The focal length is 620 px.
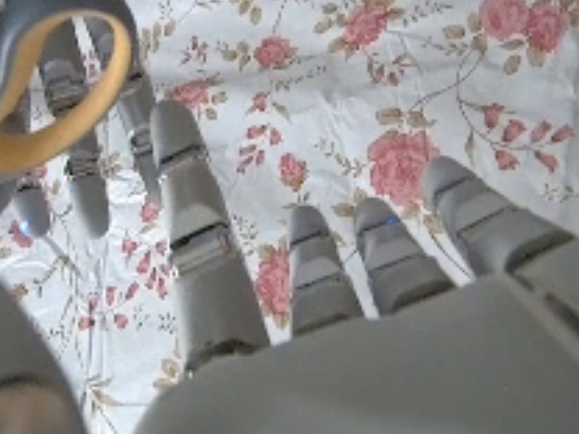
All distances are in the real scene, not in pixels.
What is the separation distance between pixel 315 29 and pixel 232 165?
20.4 centimetres

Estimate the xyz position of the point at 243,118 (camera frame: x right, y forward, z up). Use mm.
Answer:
(-62, 790, 118)

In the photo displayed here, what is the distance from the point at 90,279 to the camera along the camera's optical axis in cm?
79.8

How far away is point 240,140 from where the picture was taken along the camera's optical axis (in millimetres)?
782

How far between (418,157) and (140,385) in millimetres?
398

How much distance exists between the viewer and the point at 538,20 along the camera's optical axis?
0.701 metres

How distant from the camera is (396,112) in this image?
71.8 centimetres

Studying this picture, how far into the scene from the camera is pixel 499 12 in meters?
0.721

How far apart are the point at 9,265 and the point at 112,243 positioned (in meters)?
0.183

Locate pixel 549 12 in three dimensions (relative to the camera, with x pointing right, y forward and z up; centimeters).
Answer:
(28.0, 69.8, 20.7)

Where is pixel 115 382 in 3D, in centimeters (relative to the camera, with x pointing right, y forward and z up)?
(-21.1, 73.7, -18.1)

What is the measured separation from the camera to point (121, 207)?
2.668 ft

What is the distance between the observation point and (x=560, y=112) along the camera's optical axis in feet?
2.162

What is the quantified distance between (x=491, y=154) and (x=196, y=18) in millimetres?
466

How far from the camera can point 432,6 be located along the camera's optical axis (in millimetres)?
756

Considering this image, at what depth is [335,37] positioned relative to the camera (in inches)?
31.52
